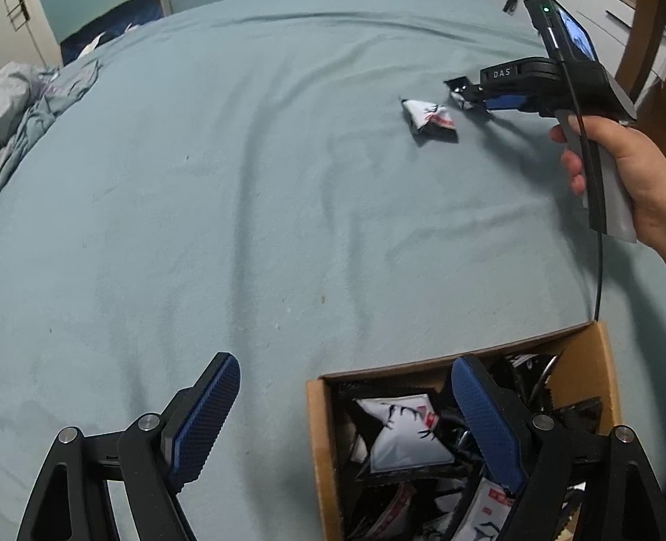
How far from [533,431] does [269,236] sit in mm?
222

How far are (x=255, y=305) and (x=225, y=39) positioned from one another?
1.657 ft

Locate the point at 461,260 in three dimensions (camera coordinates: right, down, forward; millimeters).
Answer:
(101, -8, 236)

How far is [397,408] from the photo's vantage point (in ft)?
0.446

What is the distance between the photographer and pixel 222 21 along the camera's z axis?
47.7 cm

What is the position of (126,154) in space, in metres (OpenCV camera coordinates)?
(-0.252, -0.140, 0.305)

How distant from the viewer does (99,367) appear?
19.9 centimetres

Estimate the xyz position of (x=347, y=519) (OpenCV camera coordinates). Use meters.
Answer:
(0.006, 0.132, 0.130)

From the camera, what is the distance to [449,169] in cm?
27.6

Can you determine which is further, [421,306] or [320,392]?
[421,306]

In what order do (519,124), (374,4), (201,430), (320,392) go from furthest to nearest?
1. (374,4)
2. (519,124)
3. (320,392)
4. (201,430)

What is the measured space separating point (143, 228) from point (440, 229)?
10.44 inches

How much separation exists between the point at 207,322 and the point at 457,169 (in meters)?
0.256

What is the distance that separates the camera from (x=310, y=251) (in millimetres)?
241

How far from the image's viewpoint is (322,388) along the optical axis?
130 millimetres

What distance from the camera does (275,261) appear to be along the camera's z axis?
0.780ft

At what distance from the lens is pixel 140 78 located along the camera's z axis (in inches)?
15.66

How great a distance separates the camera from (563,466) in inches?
1.95

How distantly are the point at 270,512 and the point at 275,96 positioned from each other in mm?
402

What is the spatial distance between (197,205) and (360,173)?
150mm

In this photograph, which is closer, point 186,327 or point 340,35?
point 186,327

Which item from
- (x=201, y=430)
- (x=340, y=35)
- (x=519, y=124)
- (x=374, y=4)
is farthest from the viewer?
(x=374, y=4)

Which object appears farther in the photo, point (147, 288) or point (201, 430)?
point (147, 288)
